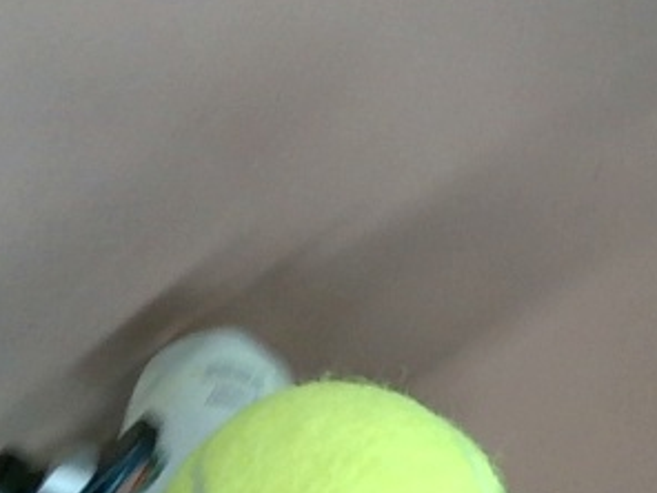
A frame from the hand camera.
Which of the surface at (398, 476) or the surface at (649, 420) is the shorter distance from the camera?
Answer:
the surface at (398, 476)
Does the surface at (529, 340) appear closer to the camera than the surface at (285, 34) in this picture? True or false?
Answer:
false
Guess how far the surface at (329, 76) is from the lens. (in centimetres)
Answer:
36.3 cm
